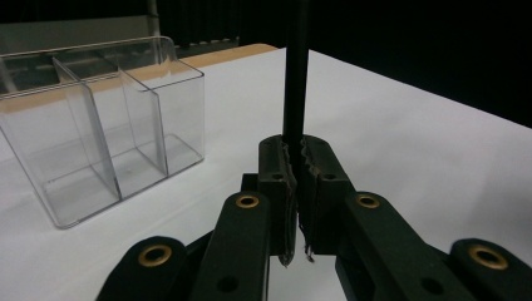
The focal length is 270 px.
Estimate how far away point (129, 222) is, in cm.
19.9
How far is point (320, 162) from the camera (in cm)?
8.4
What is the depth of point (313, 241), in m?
0.083
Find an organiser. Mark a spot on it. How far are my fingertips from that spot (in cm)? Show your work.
Where the fingertips would meet: pixel (289, 168), depth ≈ 11.4 cm
Organiser: pixel (102, 109), depth ≈ 16.8 cm
Forward = object depth − fingertip depth = 16.8 − 11.4 = 5.4 cm
Right of the fingertips ≈ -11.1 cm
Down from the fingertips ≈ -3.3 cm
Total distance = √(forward² + right² + down²) = √(5.4² + (-11.1)² + (-3.3)²) = 12.8 cm
